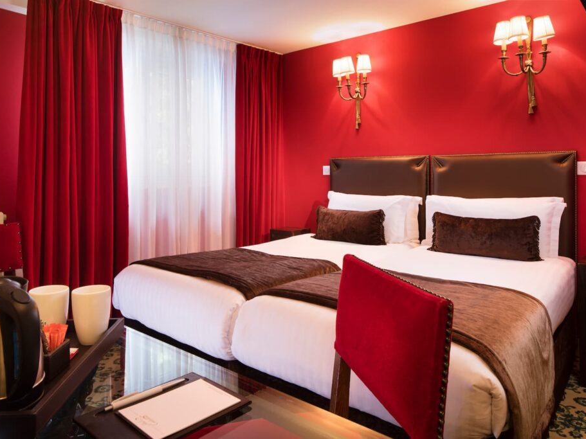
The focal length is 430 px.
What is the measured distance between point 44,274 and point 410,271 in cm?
265

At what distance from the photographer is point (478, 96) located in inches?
141

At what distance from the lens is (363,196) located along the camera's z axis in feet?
13.1

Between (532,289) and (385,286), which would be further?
(532,289)

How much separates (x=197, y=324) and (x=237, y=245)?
2465 mm

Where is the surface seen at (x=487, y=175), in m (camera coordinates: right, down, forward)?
(1.56, -0.35, 3.44)

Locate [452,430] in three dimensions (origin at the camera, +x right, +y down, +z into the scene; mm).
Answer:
(497, 659, 1340)

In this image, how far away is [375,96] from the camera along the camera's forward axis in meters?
4.23

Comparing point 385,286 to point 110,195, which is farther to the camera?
point 110,195

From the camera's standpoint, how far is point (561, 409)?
2281 millimetres

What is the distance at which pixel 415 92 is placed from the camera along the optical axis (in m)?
3.96

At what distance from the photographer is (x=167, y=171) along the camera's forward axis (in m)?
4.07

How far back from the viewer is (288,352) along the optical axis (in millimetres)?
1848

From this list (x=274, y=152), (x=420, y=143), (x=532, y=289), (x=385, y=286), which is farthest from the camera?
(x=274, y=152)

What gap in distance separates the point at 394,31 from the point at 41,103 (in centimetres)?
309

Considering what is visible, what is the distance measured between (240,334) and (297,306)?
1.11ft

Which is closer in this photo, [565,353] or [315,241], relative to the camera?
[565,353]

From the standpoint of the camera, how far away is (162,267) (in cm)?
269

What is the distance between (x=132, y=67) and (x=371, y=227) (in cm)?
251

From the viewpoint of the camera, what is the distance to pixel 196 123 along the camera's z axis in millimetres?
4301

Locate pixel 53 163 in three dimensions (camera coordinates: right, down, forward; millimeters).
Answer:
(-1806, -421, 3214)

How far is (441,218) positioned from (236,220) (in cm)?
228

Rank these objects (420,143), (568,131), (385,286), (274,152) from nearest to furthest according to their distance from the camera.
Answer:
(385,286) → (568,131) → (420,143) → (274,152)
